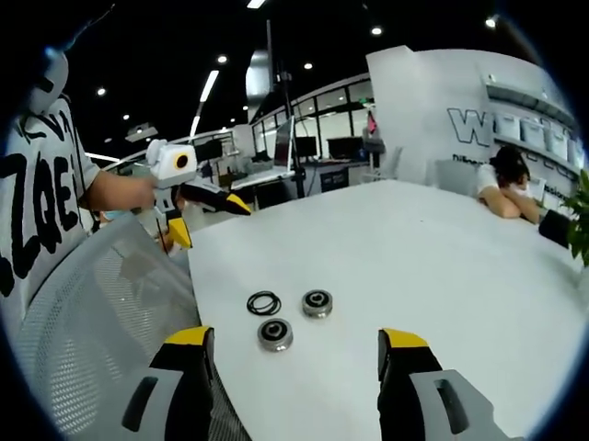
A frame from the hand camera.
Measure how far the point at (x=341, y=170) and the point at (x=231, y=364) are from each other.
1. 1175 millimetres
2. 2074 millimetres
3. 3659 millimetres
2. 2074 millimetres

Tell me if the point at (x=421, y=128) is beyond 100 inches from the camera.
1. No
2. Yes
1. No

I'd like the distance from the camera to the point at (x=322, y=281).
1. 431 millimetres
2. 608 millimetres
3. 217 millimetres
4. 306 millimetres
4. 306 millimetres

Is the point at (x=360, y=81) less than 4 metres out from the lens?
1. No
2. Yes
2. Yes

